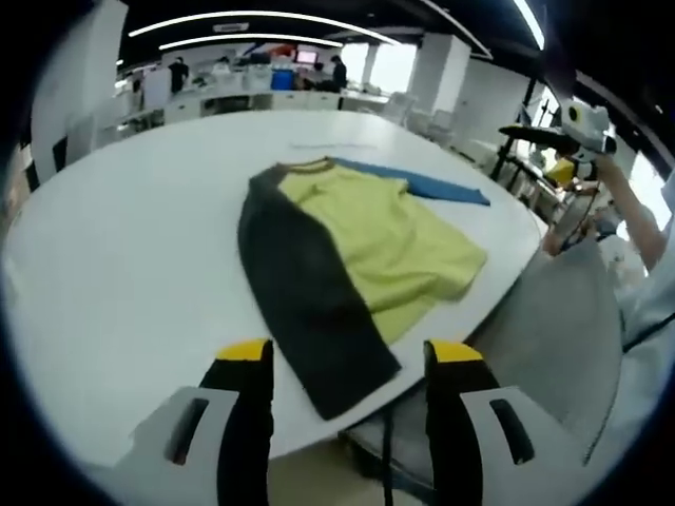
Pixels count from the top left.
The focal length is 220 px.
Input: distance from camera to the blue sleeve at (422, 181)?
Output: About 52.1 cm
Input: distance from camera to the garment at (364, 237)?
Output: About 31.2 cm
Input: distance from camera to the surface at (406, 162)?
Output: About 62.2 cm
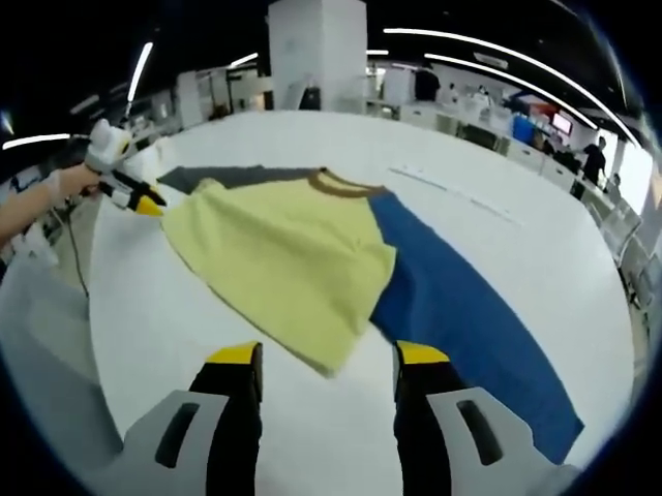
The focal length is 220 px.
Input: distance from camera to the blue sleeve at (455, 300)?
Output: About 17.9 cm
Input: distance from camera to the surface at (476, 135)?
Output: About 218.9 cm
Input: distance from camera to the thin pale strip at (455, 193)?
Output: About 34.2 cm
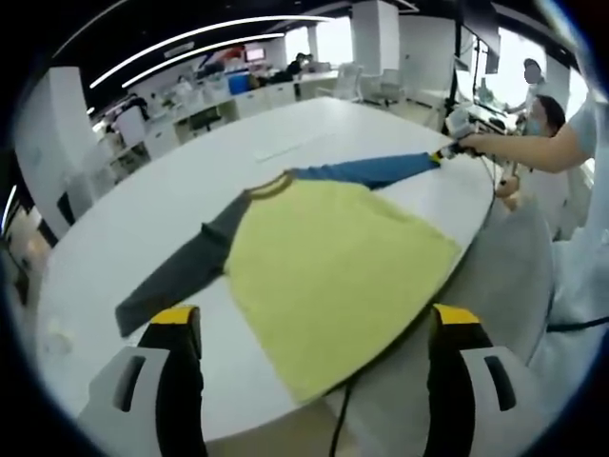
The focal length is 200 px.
Input: distance from camera to the white table at (143, 219)?
Output: About 46.1 cm
Input: distance from camera to the long-sleeved shirt at (333, 267)?
Output: About 31.9 cm
Input: distance from camera to the surface at (299, 247)?
Output: About 35.2 cm
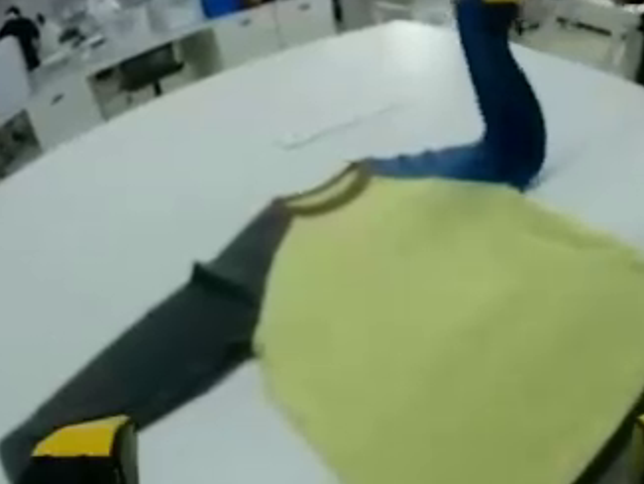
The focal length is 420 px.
Input: distance from camera to the white table at (26, 278)?
Output: About 52.4 cm
Input: distance from camera to the yellow shirt at (462, 340)?
Output: About 32.9 cm
Input: distance from camera to the surface at (466, 483)?
Output: About 23.7 cm
